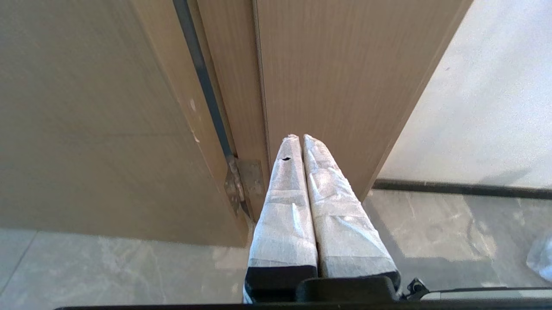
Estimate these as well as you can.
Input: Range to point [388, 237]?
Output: 77 cm.
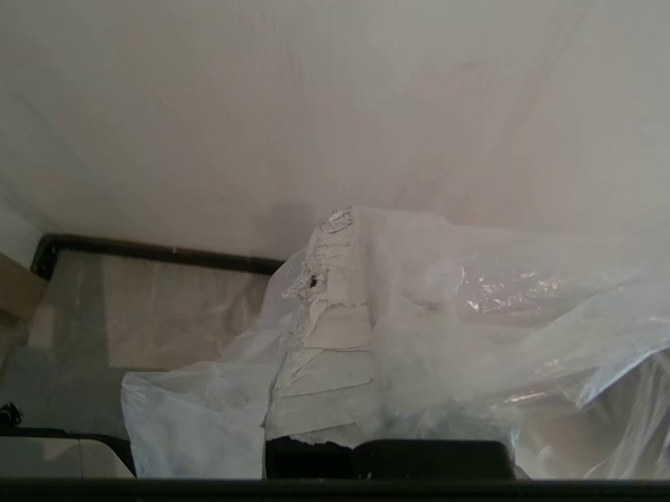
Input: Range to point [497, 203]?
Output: 52 cm.
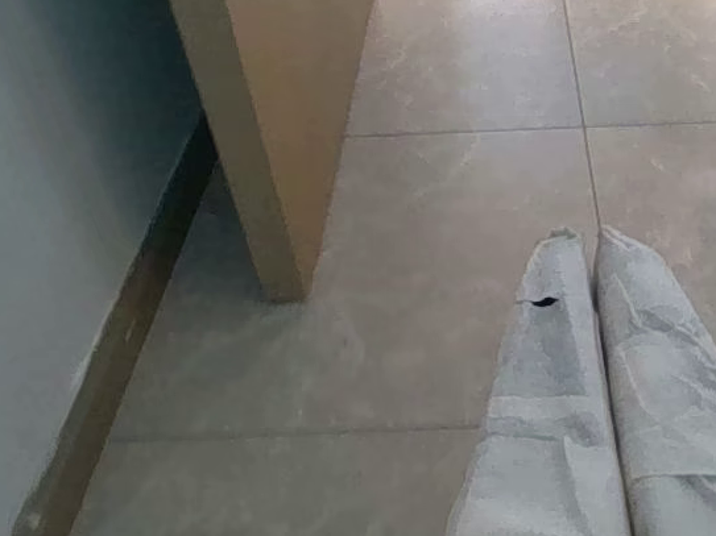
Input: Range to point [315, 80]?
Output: 129 cm.
